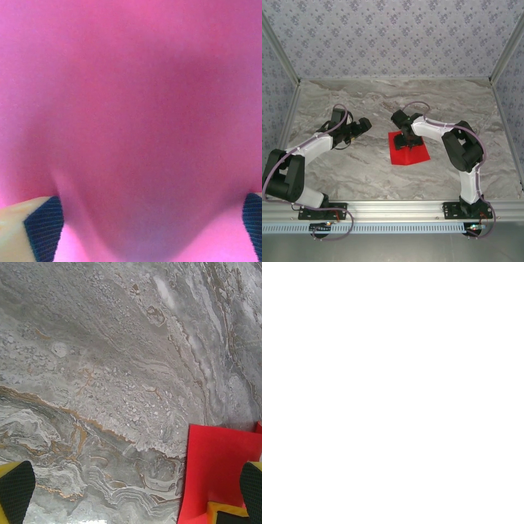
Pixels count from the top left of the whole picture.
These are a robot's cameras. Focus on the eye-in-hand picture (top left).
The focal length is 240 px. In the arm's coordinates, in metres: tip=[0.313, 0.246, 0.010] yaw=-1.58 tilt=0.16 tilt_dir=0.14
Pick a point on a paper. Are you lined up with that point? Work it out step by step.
Paper: pixel (150, 75)
Going straight down, the gripper lands at: (154, 204)
Error right in the picture ~ 0.000 m
Error up in the picture ~ 0.050 m
Picture right, in the arm's axes = (cos(yaw), sin(yaw)) = (cos(-1.58), sin(-1.58)) = (-0.009, -1.000)
Picture up, in the arm's axes = (-sin(yaw), cos(yaw)) = (1.000, -0.009)
Move = error right * picture right + error up * picture up = 0.000 * (-0.009, -1.000) + 0.050 * (1.000, -0.009) = (0.050, 0.000) m
Target = tip + move = (0.313, 0.246) + (0.050, 0.000) = (0.363, 0.246) m
Distance to move = sqrt(0.050**2 + 0.000**2) = 0.050 m
Lined up (within 0.02 m)? 0.050 >= 0.02, so no
